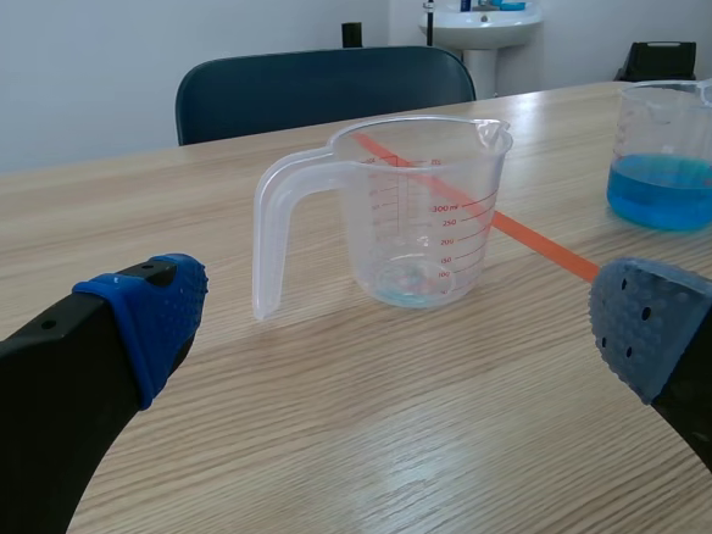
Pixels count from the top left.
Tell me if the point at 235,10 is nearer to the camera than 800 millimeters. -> no
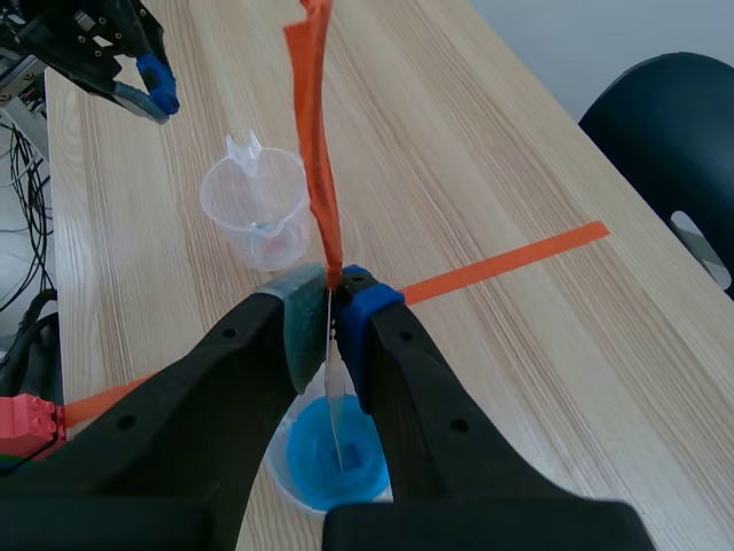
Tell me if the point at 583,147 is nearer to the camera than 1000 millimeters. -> yes
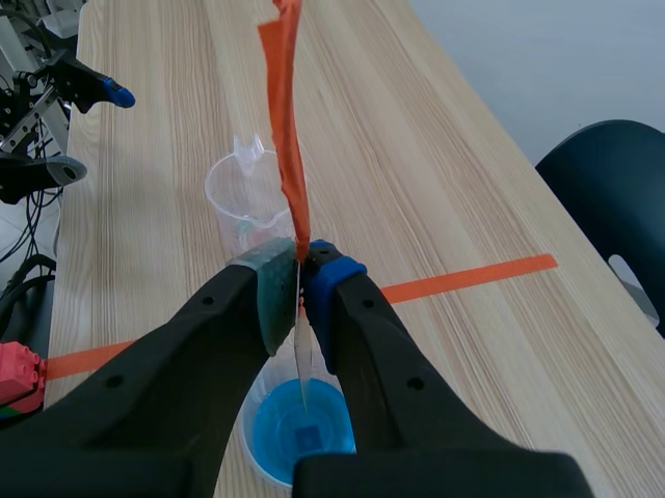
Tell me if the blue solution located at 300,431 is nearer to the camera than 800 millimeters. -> yes
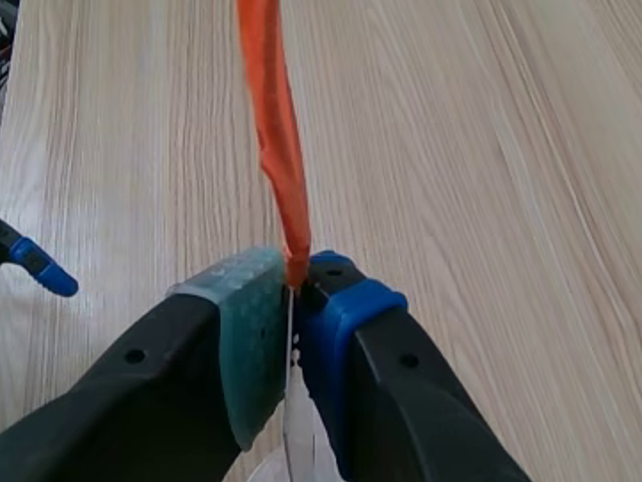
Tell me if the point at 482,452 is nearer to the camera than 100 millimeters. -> yes
